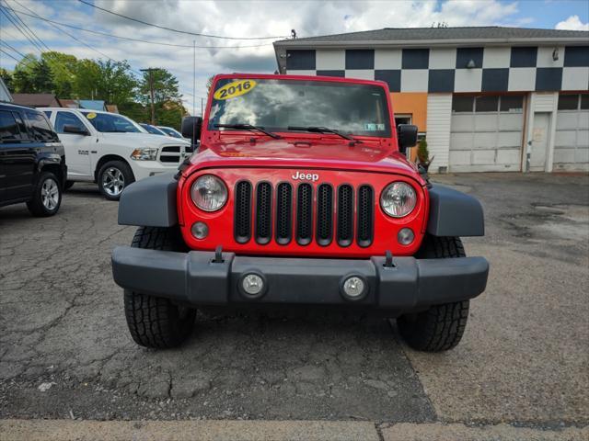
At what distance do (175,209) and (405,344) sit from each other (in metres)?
1.55

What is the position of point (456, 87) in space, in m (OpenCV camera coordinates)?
(4.65, -3.80, 13.33)

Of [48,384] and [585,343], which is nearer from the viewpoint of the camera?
[48,384]

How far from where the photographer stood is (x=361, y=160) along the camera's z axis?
2312 mm

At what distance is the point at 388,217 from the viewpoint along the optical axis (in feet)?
7.22

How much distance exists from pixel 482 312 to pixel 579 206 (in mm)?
6122

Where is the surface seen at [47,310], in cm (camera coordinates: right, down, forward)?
(-166, 61, 313)

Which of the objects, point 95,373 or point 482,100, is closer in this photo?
point 95,373

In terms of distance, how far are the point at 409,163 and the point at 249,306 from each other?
1.14 meters

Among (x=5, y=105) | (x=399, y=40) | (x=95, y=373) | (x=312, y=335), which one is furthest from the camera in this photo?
(x=399, y=40)

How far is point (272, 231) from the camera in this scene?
217cm

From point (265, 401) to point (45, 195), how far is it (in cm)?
552

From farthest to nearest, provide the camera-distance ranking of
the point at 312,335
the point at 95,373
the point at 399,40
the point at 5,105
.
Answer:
1. the point at 399,40
2. the point at 5,105
3. the point at 312,335
4. the point at 95,373

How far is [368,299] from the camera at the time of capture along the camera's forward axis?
6.53 feet

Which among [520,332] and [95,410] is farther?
[520,332]

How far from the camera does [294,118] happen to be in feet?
10.4

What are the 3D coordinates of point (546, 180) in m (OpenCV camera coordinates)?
(6.46, -1.03, 11.95)

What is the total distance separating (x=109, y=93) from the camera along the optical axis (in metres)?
57.2

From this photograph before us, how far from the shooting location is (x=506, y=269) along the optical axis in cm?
429

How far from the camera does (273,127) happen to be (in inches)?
123

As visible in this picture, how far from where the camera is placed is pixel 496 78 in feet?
43.4

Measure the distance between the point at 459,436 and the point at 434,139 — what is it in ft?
42.0

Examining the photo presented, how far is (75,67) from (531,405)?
72209 mm
